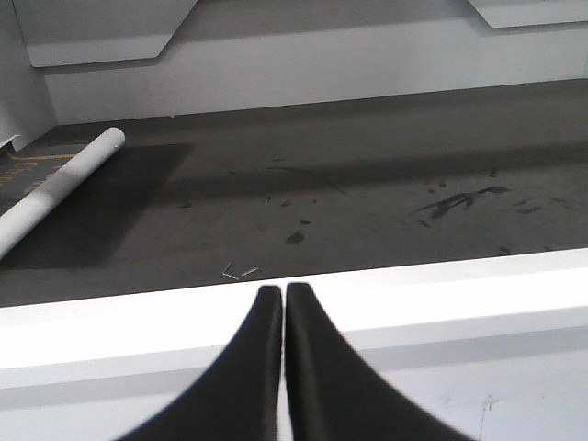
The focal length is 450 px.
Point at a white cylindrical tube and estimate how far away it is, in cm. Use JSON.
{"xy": [38, 204], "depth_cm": 52.3}
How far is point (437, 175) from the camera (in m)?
0.587
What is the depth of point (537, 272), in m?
0.350
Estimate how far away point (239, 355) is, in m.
0.081
